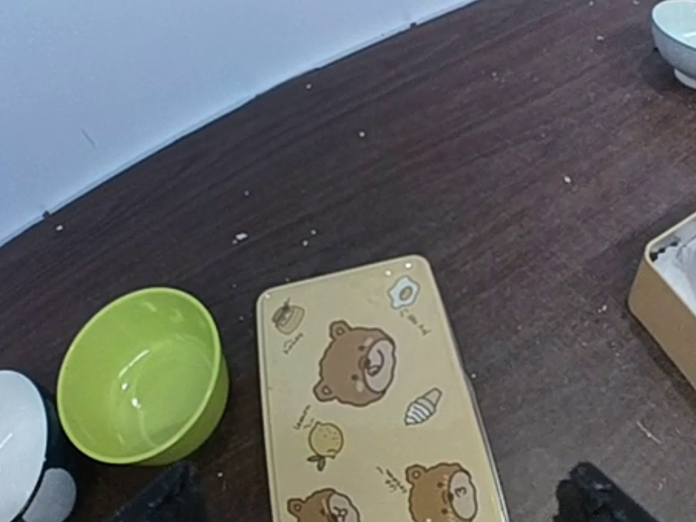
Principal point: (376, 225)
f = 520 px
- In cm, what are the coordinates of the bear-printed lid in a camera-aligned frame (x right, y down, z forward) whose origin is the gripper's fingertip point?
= (0.2, 7.6, 15.1)
